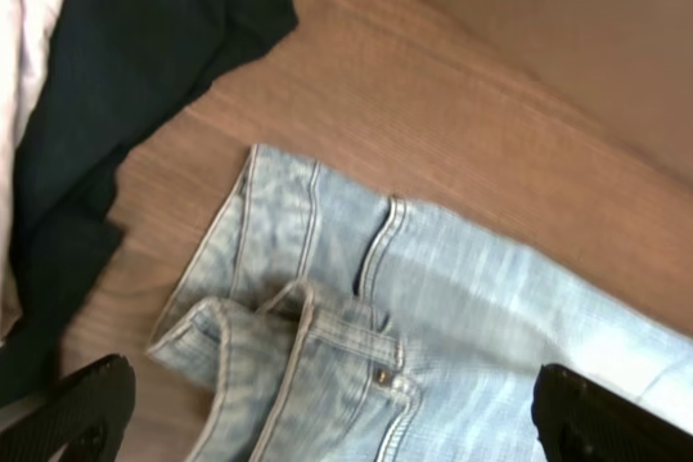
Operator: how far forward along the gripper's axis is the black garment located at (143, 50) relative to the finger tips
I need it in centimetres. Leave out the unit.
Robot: 17.1
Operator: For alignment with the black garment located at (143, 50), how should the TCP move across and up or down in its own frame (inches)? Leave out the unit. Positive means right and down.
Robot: -4.1, -2.4
